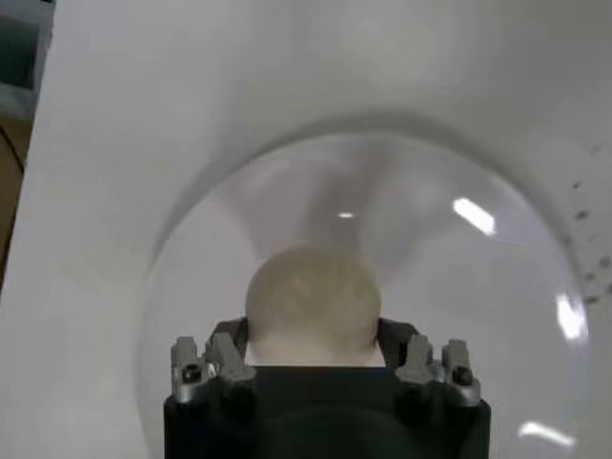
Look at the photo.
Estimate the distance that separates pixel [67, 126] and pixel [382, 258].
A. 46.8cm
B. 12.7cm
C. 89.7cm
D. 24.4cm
D

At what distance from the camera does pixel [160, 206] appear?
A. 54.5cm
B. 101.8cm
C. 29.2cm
C

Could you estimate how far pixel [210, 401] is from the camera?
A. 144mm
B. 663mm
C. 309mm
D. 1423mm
A

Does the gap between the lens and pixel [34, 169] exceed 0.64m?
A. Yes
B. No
B

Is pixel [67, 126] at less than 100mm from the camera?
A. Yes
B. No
B

